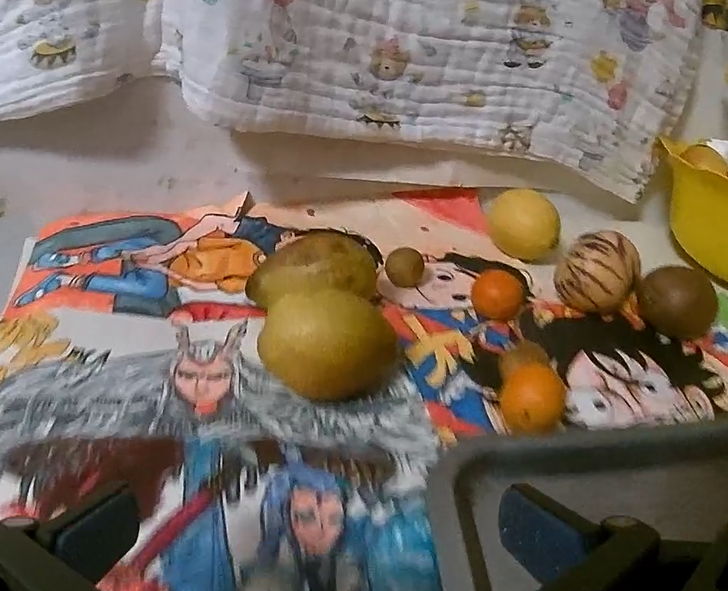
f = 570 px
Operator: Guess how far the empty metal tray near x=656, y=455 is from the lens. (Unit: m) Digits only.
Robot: 0.247
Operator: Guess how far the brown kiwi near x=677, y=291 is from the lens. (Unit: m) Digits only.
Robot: 0.344
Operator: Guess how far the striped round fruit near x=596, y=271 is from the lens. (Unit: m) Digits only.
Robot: 0.352
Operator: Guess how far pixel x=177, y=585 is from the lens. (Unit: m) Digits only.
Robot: 0.172
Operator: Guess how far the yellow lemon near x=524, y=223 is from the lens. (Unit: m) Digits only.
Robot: 0.418
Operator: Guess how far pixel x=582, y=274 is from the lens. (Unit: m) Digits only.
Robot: 0.355
